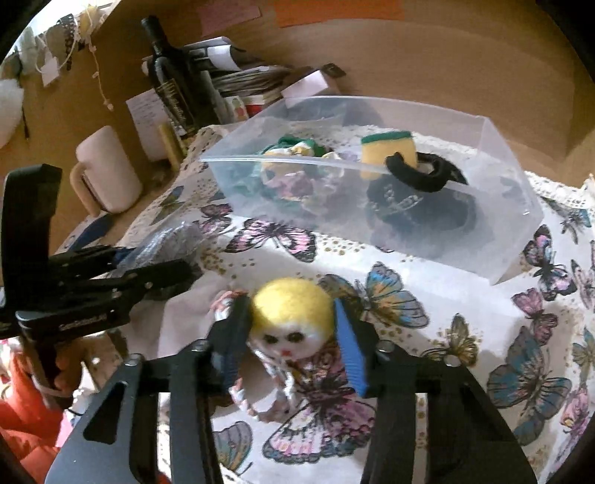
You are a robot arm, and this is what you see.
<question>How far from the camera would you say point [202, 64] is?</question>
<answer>24.7 centimetres</answer>
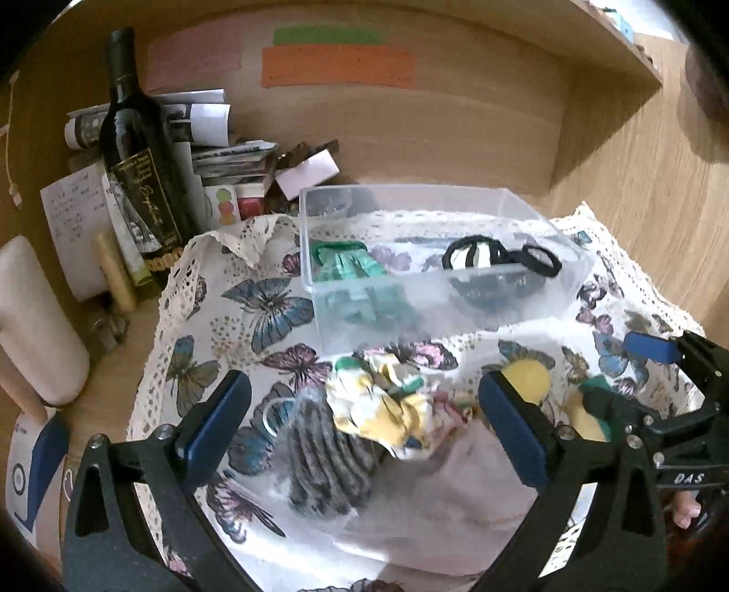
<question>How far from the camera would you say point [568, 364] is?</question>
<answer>19.8 centimetres</answer>
